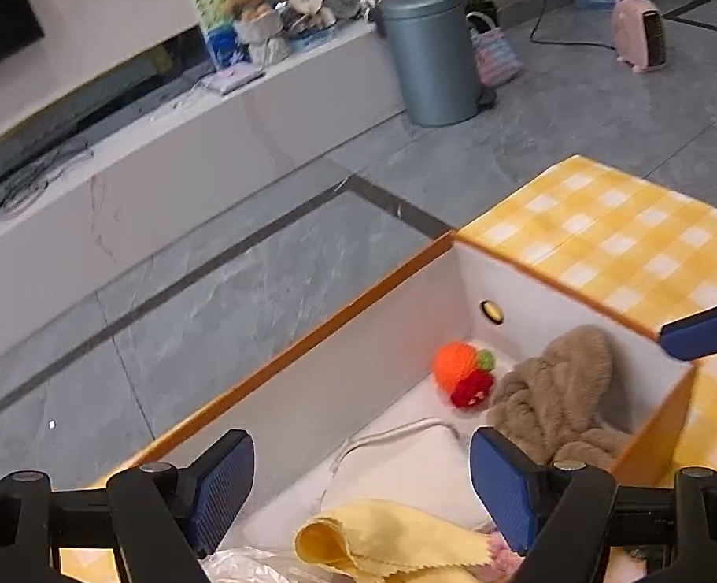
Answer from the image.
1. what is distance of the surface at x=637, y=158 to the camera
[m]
1.27
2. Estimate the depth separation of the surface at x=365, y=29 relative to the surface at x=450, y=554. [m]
1.35
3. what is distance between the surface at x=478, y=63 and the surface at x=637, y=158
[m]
0.63
